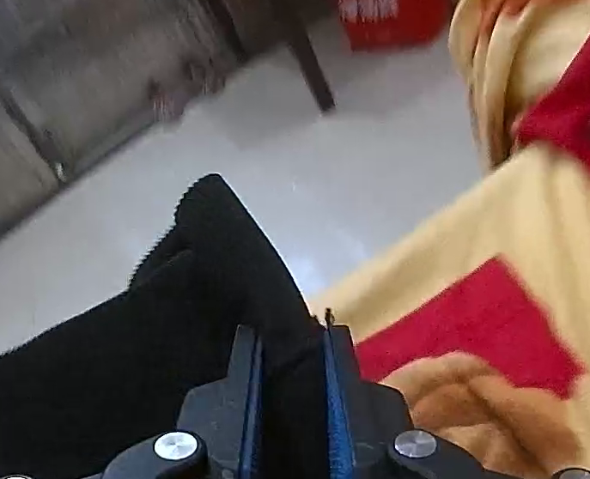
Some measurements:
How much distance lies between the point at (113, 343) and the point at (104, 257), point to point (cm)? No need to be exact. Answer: 147 centimetres
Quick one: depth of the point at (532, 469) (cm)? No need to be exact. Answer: 17 centimetres
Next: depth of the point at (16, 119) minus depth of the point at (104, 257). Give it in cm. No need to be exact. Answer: 38 centimetres
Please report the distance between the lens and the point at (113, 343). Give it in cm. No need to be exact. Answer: 11 centimetres
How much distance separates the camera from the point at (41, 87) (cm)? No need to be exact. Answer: 186 centimetres
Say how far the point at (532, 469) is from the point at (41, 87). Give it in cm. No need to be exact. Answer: 212 centimetres
